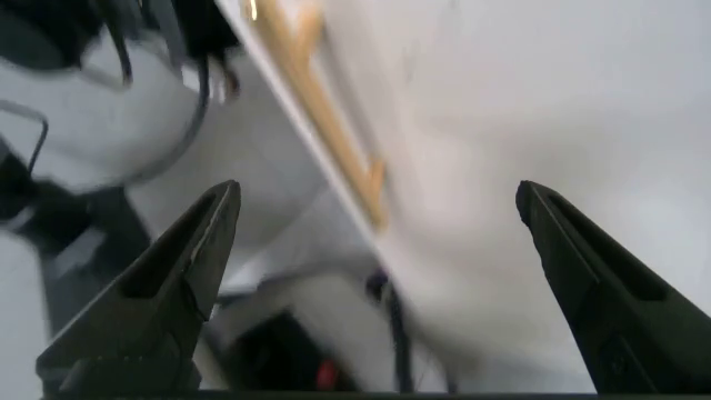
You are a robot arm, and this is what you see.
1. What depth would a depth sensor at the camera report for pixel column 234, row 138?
0.790m.
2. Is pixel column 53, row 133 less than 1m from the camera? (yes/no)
Yes.
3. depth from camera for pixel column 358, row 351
0.534m.
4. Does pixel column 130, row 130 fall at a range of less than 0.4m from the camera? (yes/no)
No.
